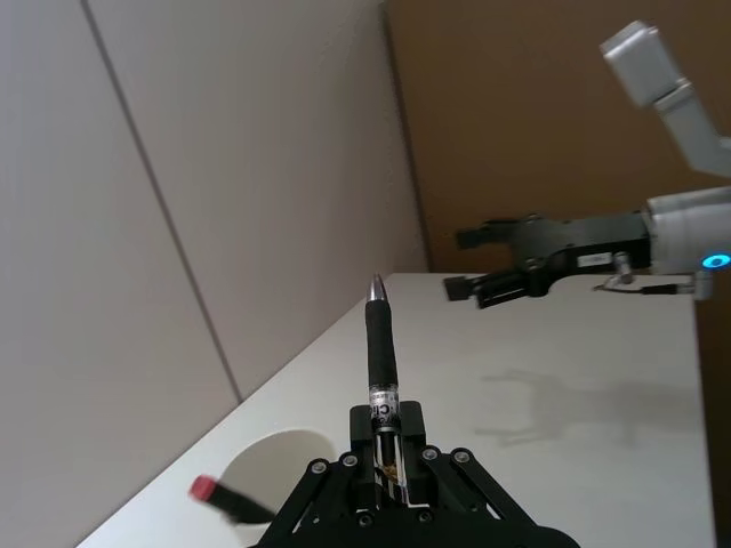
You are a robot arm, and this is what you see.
closer: the point at 674,425 or the point at 658,528:
point at 658,528
the point at 312,452 range from camera (centimeters):
33.4
the point at 209,69 z distance from camera (centimeters):
53.7
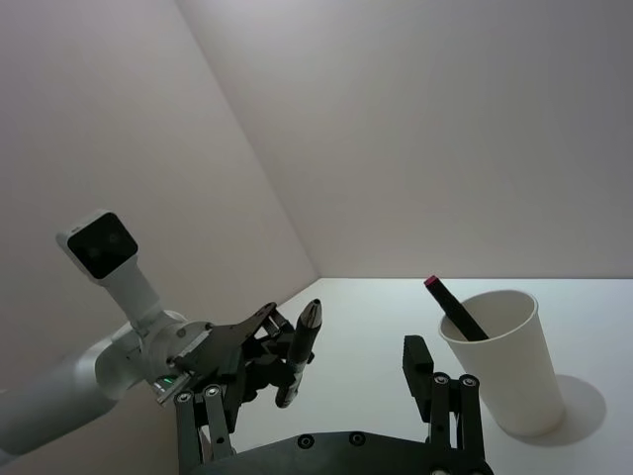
closer: the point at 389,27 or the point at 214,176:
point at 389,27
the point at 631,178 range from camera (centimeters):
42.9
the point at 514,20 z distance from camera (centimeters):
43.9
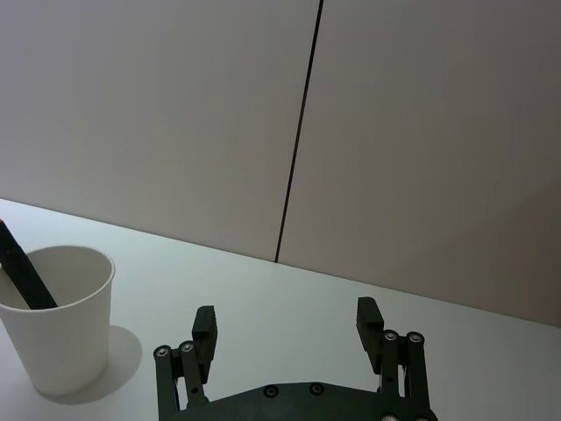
closer: the point at 510,180 or the point at 118,398:
point at 118,398
the point at 387,82 range from camera (centimeters):
39.1
the point at 493,335 z distance from camera (centimeters):
45.3
